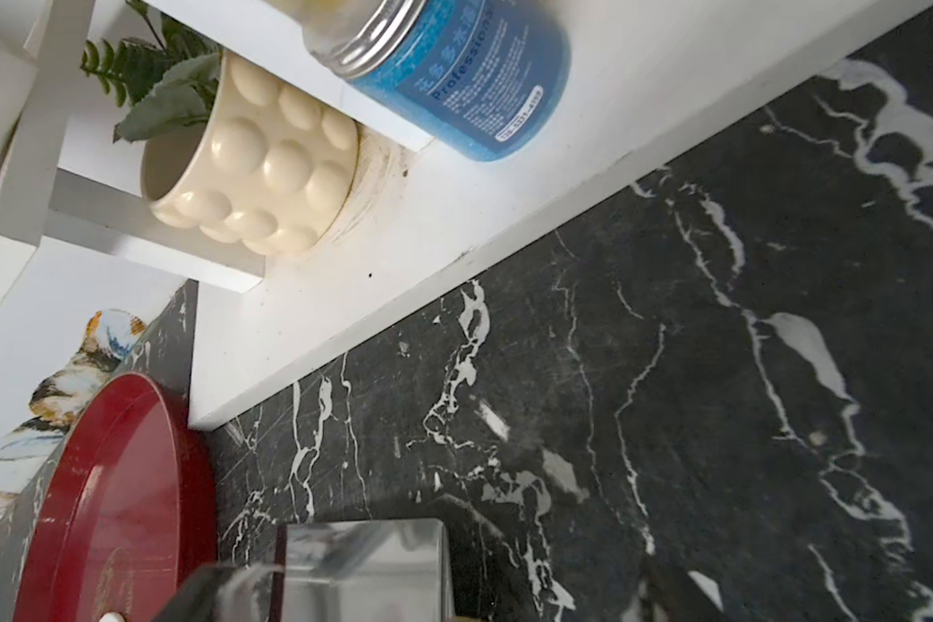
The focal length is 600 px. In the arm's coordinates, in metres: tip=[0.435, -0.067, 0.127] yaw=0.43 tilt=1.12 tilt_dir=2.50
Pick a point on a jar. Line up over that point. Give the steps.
Jar: pixel (420, 17)
Spot straight below the gripper: (725, 583)
Gap right in the picture ≈ -0.031 m
Gap up in the picture ≈ 0.151 m
Picture right, in the arm's axes = (cos(yaw), sin(yaw)) = (cos(0.43), sin(0.43)) = (0.909, 0.417)
Picture up, in the arm's axes = (-sin(yaw), cos(yaw)) = (-0.417, 0.909)
Move = gap right × picture right + gap up × picture up = -0.031 × (0.909, 0.417) + 0.151 × (-0.417, 0.909) = (-0.091, 0.124) m
Goal = tip + move = (0.435, -0.067) + (-0.091, 0.124) = (0.344, 0.057) m
Length of the move = √((-0.091)² + 0.124²) = 0.154 m
Already lined up (within 0.02 m)? 0.154 ≥ 0.02, so no
